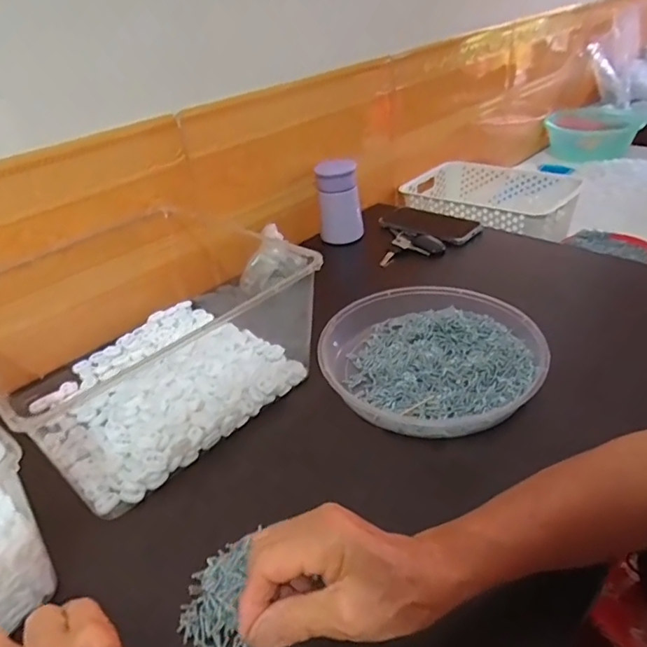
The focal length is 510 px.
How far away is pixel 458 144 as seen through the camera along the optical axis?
4.648 ft

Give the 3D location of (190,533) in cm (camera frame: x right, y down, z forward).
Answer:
(-11.5, 18.1, 44.0)

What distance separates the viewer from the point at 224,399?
512mm

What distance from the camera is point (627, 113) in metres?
1.589

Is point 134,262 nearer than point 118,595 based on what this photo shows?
No

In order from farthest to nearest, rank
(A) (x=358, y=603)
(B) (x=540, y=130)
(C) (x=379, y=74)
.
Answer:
(B) (x=540, y=130) > (C) (x=379, y=74) > (A) (x=358, y=603)

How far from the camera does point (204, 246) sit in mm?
728

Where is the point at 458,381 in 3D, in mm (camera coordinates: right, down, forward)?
(140, 61, 526)

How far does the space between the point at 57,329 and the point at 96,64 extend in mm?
419

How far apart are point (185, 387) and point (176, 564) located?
17.4 centimetres

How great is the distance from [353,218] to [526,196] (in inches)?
17.53

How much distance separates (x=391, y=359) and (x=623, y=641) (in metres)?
0.458

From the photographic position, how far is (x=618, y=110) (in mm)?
1570

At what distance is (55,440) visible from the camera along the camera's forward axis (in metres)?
0.522

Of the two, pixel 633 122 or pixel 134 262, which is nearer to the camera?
pixel 134 262

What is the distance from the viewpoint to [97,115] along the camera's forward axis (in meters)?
0.827

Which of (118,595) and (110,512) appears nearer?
(118,595)

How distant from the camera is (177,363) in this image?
0.577m

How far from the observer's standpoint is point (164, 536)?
0.435 meters

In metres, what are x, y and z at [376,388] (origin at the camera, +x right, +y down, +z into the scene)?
(0.056, 0.069, 0.540)

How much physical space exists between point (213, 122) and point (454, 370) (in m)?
0.433

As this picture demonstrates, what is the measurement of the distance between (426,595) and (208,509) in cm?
24.3

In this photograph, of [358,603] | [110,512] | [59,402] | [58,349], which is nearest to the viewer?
[358,603]
